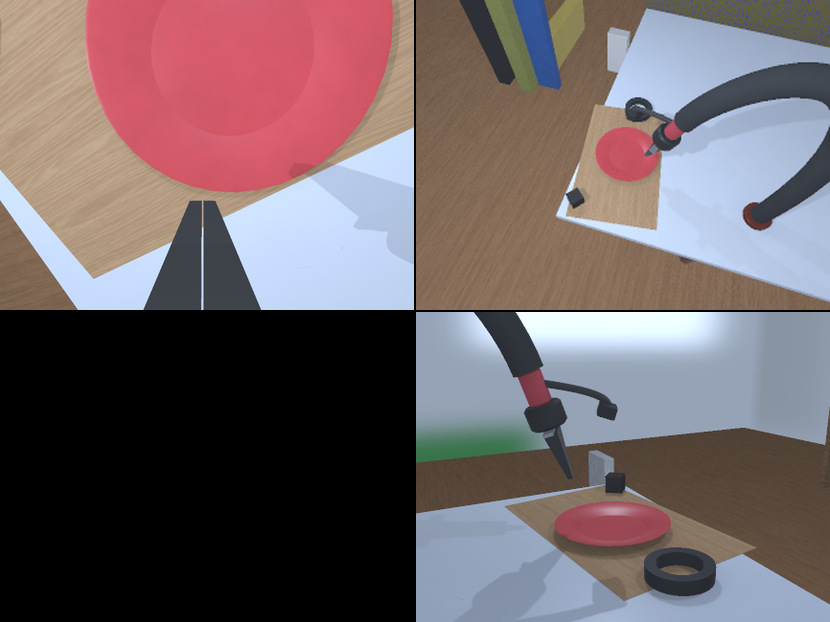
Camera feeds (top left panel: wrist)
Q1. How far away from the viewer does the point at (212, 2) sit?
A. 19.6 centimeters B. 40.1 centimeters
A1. A. 19.6 centimeters

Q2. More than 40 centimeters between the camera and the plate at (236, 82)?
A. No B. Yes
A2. A. No

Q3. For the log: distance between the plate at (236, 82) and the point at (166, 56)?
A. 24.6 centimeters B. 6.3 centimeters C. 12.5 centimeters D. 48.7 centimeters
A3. B. 6.3 centimeters

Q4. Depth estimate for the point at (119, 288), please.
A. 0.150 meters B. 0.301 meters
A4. B. 0.301 meters

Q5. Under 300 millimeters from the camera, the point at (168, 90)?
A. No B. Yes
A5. B. Yes

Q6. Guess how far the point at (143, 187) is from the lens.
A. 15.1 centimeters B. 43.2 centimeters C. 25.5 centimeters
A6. C. 25.5 centimeters

